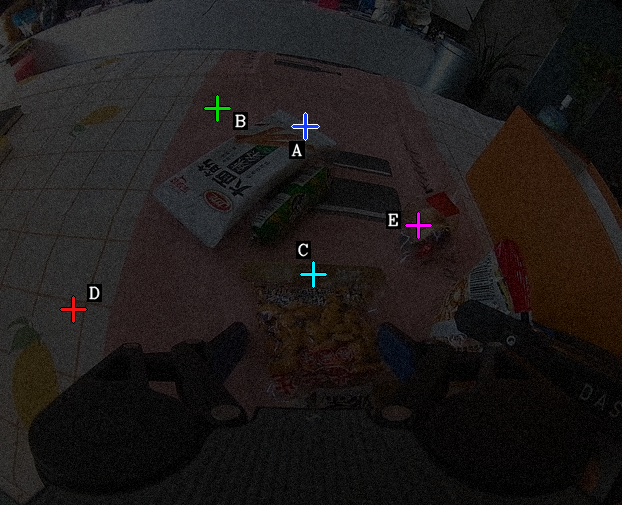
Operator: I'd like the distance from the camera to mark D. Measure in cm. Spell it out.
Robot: fourteen centimetres
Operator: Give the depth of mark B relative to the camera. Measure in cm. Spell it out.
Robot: twenty-six centimetres
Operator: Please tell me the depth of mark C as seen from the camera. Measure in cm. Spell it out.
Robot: seventeen centimetres
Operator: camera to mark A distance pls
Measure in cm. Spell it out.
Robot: twenty-three centimetres
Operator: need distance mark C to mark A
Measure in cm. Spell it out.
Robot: fourteen centimetres
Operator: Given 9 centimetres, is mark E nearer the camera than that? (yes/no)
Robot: no
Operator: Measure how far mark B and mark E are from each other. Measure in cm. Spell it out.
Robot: twenty-three centimetres
